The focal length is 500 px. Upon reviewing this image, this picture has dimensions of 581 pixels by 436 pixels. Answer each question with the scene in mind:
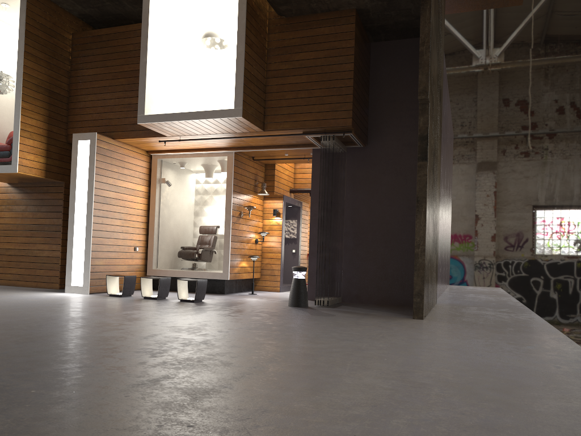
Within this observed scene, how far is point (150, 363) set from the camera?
3788mm

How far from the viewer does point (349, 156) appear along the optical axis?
32.3ft

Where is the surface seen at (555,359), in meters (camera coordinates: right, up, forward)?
(2.42, -1.06, 4.59)

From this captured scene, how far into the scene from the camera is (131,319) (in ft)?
20.4

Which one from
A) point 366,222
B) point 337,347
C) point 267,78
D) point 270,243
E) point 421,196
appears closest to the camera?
point 337,347

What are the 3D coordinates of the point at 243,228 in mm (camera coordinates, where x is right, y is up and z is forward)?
(-1034, 323, 11103)

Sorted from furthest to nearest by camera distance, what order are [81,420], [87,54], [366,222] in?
[87,54] → [366,222] → [81,420]

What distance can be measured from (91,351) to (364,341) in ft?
8.62

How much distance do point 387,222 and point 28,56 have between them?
748 cm

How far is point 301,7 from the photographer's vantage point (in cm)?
852

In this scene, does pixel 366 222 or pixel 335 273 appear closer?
pixel 335 273

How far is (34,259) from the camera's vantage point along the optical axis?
1059cm

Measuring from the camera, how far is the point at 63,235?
10414mm

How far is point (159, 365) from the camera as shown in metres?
3.74

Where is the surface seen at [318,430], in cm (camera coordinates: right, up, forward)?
(14, -91, 245)

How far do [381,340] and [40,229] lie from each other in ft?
27.2

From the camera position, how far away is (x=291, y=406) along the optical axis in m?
2.82

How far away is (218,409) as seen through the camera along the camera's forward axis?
272 cm

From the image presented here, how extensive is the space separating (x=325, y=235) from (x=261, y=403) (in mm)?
6166

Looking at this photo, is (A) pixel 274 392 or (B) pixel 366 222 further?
(B) pixel 366 222

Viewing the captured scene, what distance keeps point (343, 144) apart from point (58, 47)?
20.1 feet

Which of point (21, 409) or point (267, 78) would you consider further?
point (267, 78)

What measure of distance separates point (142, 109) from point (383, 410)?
7414mm
